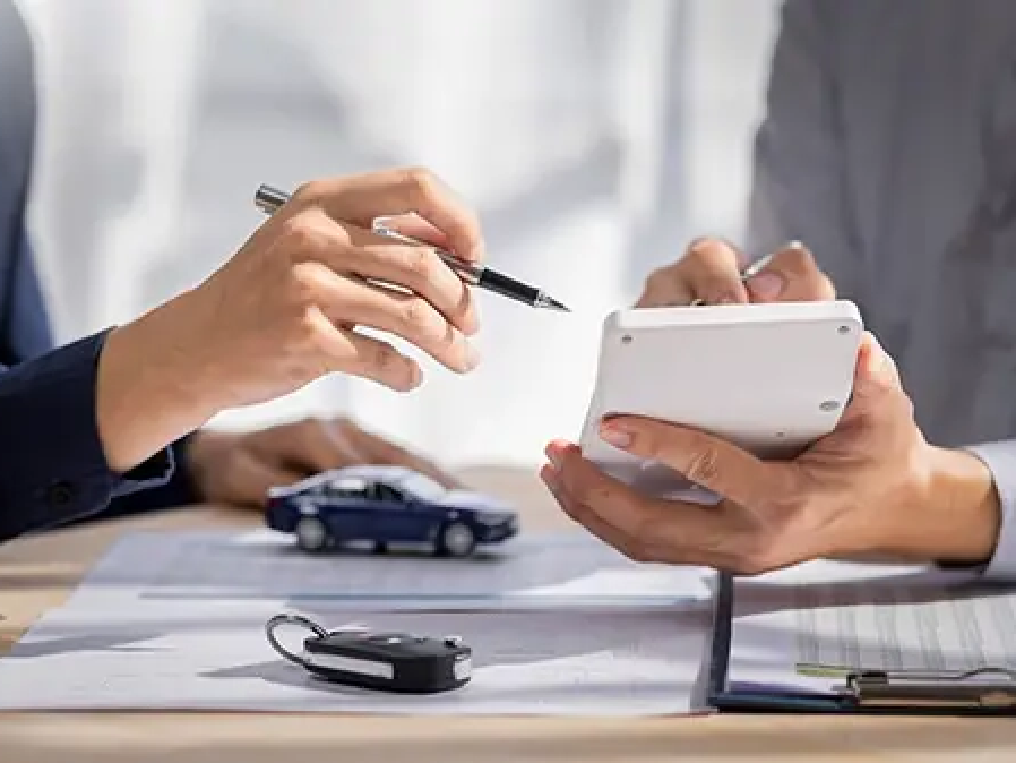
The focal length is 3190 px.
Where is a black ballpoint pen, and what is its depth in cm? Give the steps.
Position in the image: (455, 263)
Opposite edges: (256, 191), (569, 311)
Apparent size = √((569 − 256)² + (311 − 191)²) = 335 px
Actual size ≈ 14.3 cm
Depth = focal length × actual size / apparent size = 3190 × 14.3 / 335 = 136.2 cm
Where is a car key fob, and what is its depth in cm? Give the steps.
Position in the image: (379, 657)
Opposite edges: (268, 639), (471, 671)
Apparent size = √((471 − 268)² + (671 − 639)²) = 206 px
Actual size ≈ 8.1 cm
Depth = focal length × actual size / apparent size = 3190 × 8.1 / 206 = 125.4 cm
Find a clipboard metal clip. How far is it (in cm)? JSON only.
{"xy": [999, 689], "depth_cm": 122.4}
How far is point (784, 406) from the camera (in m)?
1.32
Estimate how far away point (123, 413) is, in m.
1.40
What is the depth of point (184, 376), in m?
1.36
